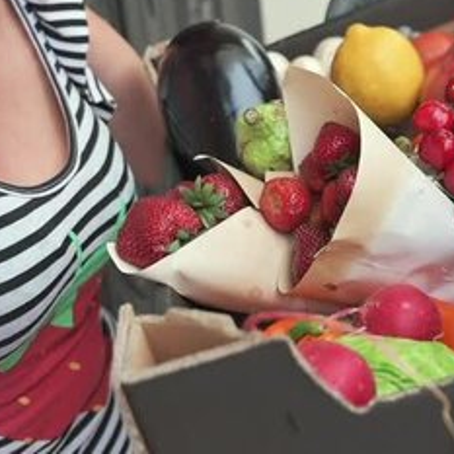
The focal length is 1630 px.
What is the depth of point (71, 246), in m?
1.183
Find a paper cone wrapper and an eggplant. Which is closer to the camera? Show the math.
Paper cone wrapper: at (382, 213), depth ≈ 99.8 cm
Eggplant: at (211, 90), depth ≈ 118.3 cm
Depths: 99.8 < 118.3
Closer to the camera: paper cone wrapper
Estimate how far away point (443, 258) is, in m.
1.023
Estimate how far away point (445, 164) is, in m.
1.066
